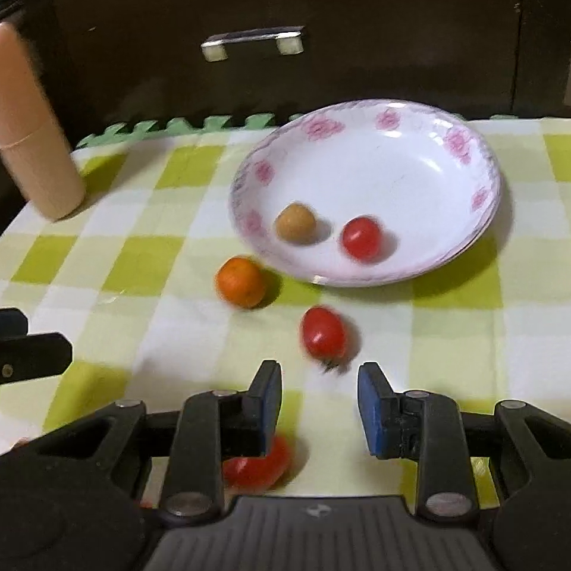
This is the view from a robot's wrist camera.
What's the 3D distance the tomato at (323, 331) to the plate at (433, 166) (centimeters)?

about 16.1 cm

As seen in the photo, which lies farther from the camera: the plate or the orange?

the plate

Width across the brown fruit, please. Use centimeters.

about 2.7 cm

